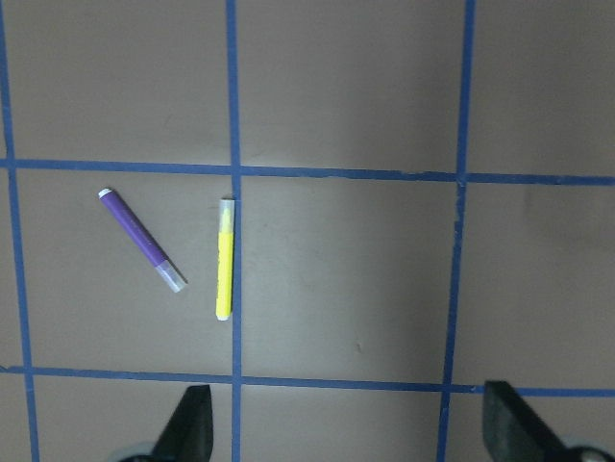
Tool tip moves 0.2 m along its heading. Still short of the purple pen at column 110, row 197 afterwards? Answer in JSON.
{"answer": true}
To aim at the purple pen, where should the TCP go, across and up or down in meters? Answer in JSON. Count right and up as positive.
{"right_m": -0.227, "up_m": 0.059}
